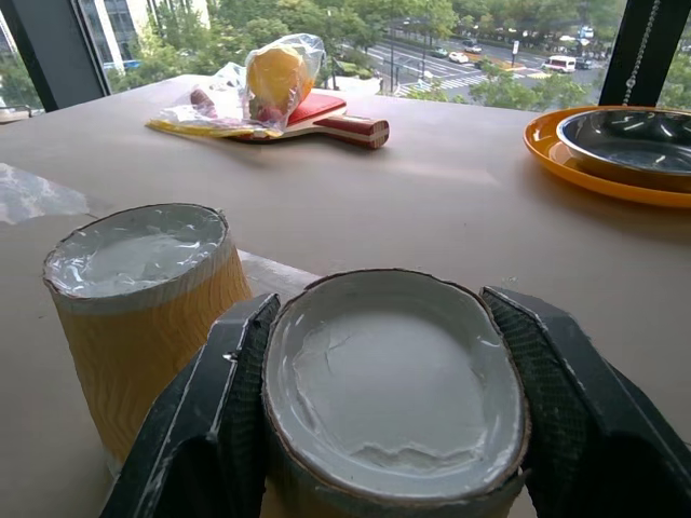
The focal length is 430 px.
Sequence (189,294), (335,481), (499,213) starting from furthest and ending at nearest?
(499,213)
(189,294)
(335,481)

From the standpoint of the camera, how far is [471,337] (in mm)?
85

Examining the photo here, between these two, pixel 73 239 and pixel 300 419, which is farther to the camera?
pixel 73 239

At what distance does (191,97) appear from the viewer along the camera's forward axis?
1.860ft

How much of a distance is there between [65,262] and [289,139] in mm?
381

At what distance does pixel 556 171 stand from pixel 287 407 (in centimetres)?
33.9

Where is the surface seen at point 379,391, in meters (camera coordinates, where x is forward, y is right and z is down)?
(0.078, 0.007, 0.024)

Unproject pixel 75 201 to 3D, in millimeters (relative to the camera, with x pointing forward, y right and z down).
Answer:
(373, -227, -51)

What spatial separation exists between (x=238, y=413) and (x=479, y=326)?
0.158 feet

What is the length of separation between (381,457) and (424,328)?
1.16 inches

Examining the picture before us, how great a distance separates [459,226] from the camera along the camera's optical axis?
30.2 cm

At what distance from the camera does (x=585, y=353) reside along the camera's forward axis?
6.9cm

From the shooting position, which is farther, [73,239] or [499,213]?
[499,213]

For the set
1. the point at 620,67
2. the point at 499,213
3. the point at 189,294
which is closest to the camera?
the point at 189,294

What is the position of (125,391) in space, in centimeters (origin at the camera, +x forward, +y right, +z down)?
(13.0, -6.4, 3.9)

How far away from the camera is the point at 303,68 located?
0.464 meters

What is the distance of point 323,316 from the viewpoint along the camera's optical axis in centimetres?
9.1

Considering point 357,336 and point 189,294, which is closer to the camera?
point 357,336

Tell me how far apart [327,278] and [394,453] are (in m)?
0.042

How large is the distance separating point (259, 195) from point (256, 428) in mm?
309

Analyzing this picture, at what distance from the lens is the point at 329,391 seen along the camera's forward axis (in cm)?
7.7

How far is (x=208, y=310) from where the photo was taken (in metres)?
0.133

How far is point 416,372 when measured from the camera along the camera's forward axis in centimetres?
8.1
